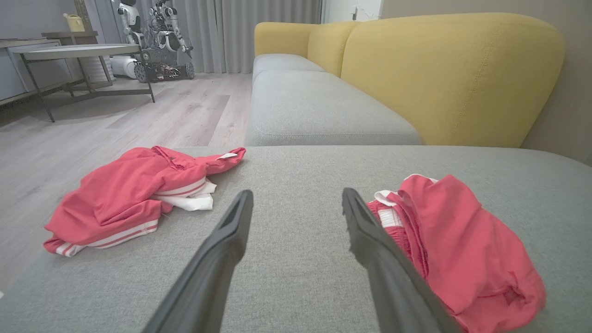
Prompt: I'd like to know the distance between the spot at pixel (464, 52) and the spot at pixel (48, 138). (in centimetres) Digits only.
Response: 213.7

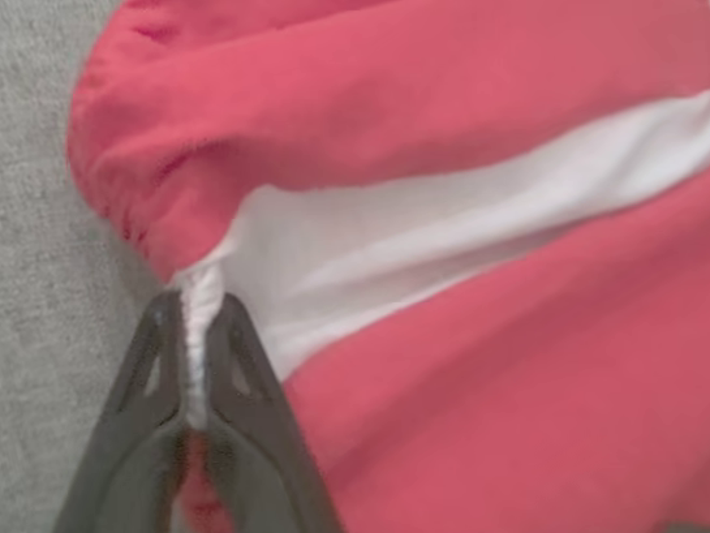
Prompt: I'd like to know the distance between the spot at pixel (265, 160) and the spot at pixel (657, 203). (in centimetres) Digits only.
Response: 6.2

